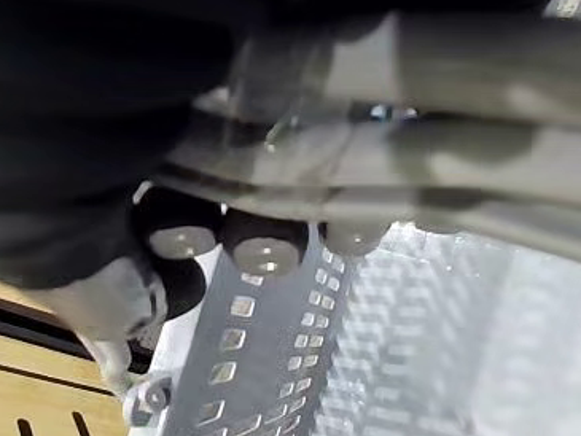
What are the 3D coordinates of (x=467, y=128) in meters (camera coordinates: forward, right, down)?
(0.064, 0.022, -0.011)

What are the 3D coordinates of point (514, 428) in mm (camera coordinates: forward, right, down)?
(295, 139, 131)

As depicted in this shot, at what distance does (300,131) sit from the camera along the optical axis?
7.1cm

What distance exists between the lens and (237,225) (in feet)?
0.301

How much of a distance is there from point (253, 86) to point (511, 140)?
0.112 feet

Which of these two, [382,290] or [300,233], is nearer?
[300,233]

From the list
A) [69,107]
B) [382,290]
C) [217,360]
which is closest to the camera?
[69,107]

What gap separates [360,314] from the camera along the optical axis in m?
0.327

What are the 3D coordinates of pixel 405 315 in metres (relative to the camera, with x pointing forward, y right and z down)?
(0.322, 0.077, 0.066)

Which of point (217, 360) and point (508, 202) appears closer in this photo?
point (508, 202)

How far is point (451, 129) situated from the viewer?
6.4 centimetres

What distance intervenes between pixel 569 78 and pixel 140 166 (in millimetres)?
51

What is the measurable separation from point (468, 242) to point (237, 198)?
0.880 ft

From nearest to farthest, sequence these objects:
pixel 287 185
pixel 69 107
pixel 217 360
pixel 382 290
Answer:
pixel 69 107, pixel 287 185, pixel 217 360, pixel 382 290

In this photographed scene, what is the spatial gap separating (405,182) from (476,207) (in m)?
0.011

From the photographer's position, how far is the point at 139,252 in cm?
8.9

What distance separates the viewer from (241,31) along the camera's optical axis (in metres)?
0.063

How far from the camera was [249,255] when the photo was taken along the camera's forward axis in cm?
9.6

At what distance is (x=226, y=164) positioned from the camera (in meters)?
0.075

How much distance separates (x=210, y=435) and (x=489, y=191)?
167 mm

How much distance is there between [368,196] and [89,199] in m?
0.040

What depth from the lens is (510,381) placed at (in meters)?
0.300

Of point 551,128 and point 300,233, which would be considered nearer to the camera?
point 551,128
